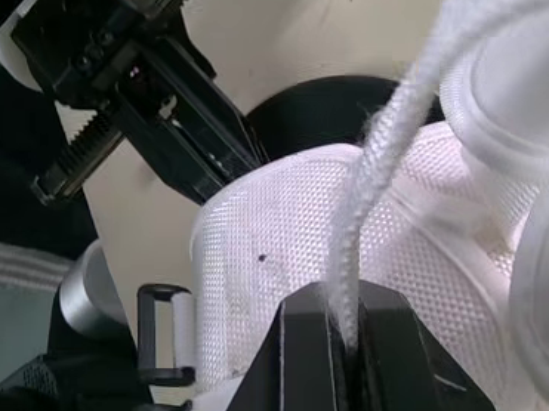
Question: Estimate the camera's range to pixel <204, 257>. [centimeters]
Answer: about 14.3 cm

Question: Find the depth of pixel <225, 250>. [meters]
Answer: about 0.139 m

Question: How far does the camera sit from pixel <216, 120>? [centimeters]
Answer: about 17.5 cm

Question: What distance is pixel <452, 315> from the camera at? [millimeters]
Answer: about 102 mm

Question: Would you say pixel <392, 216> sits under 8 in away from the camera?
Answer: yes

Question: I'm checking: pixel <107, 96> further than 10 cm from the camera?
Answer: yes

